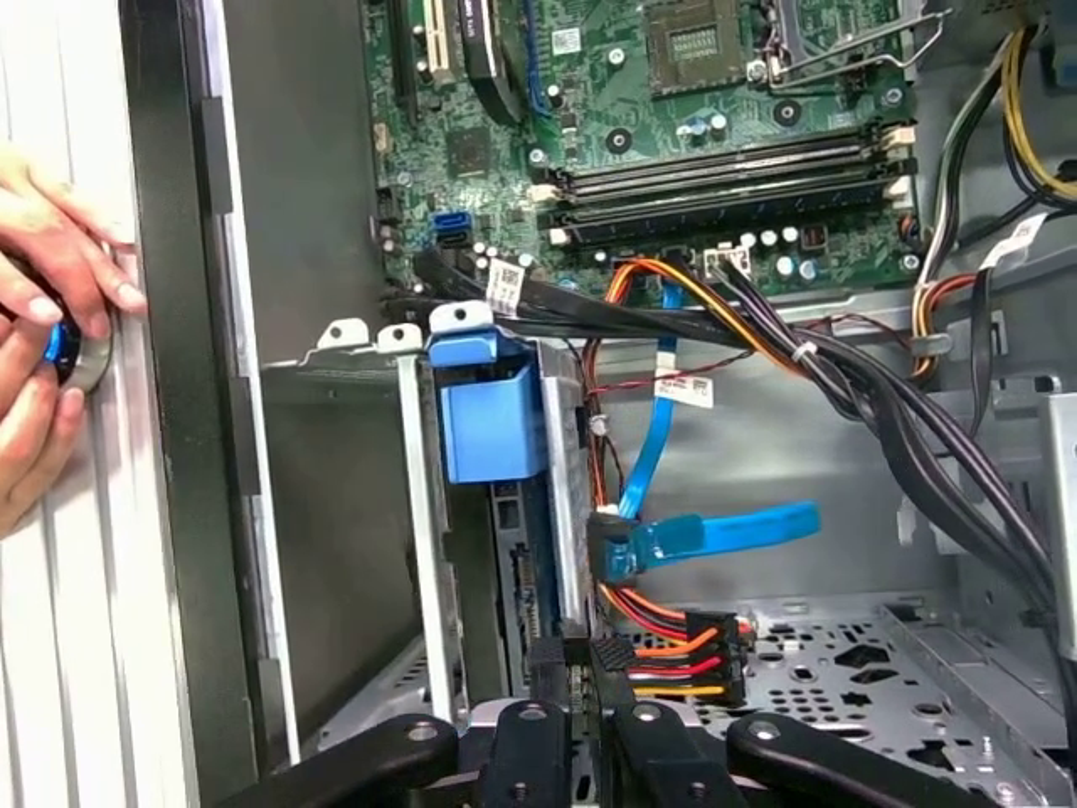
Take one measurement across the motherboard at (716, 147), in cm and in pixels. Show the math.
Actual span: about 24.1 cm
Edges: (376, 147), (912, 147)
Span in the image = 912 - 376 = 536 px
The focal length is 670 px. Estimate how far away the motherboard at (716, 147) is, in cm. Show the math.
Depth = focal length * actual span / span in the image = 670 * 24.1 / 536 = 30.1 cm
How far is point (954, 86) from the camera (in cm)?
29.1
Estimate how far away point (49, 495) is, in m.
0.394
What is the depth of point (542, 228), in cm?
30.1
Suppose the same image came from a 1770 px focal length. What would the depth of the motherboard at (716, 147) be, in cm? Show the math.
Depth = focal length * actual span / span in the image = 1770 * 24.1 / 536 = 79.6 cm
